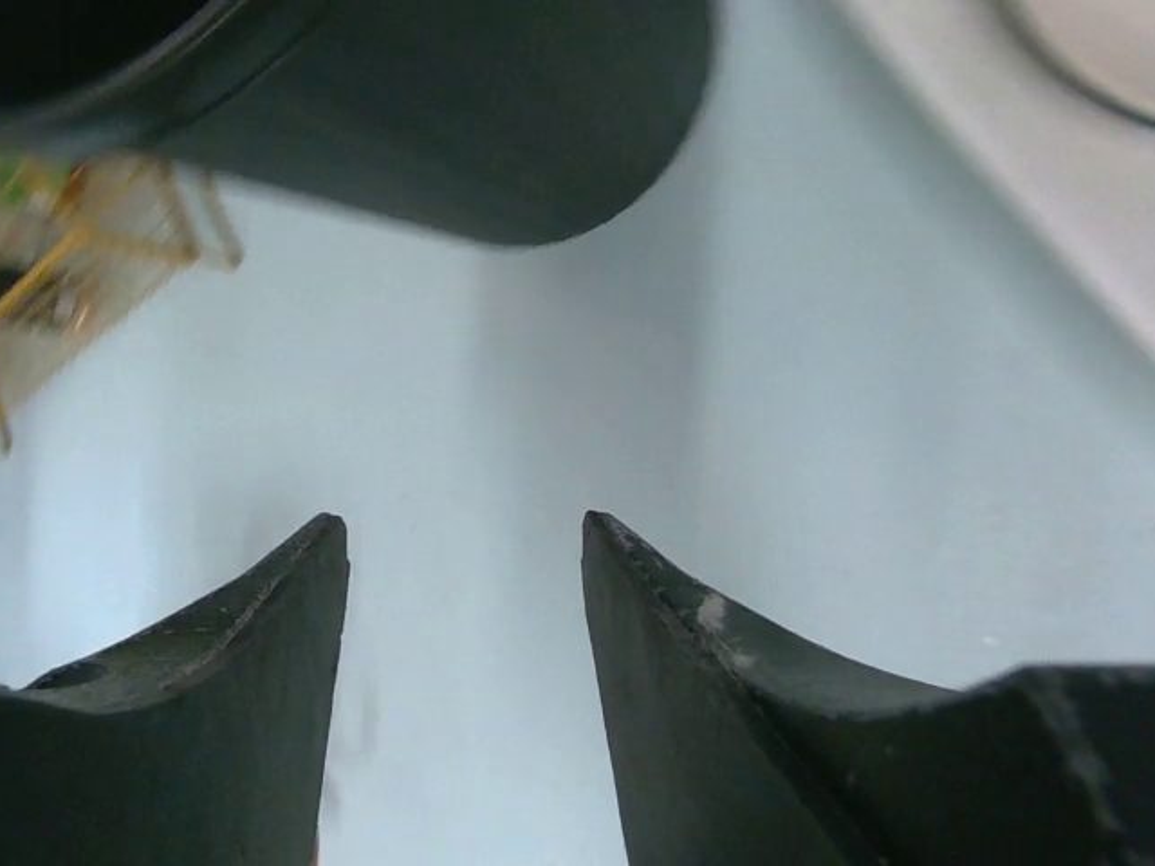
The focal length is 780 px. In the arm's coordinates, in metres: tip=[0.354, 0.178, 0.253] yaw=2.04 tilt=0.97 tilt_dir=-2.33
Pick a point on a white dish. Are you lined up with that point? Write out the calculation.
White dish: at (1110, 181)
Going straight down, the gripper lands at: (695, 476)
Error right in the picture ≈ 0.155 m
Error up in the picture ≈ 0.113 m
Picture right, in the arm's axes = (cos(yaw), sin(yaw)) = (cos(2.04), sin(2.04)) = (-0.452, 0.892)
Picture up, in the arm's axes = (-sin(yaw), cos(yaw)) = (-0.892, -0.452)
Move = error right × picture right + error up × picture up = 0.155 × (-0.452, 0.892) + 0.113 × (-0.892, -0.452) = (-0.171, 0.087) m
Goal = tip + move = (0.354, 0.178) + (-0.171, 0.087) = (0.183, 0.265) m
Length of the move = √((-0.171)² + 0.087²) = 0.192 m
Lined up (within 0.02 m)? 0.192 ≥ 0.02, so no
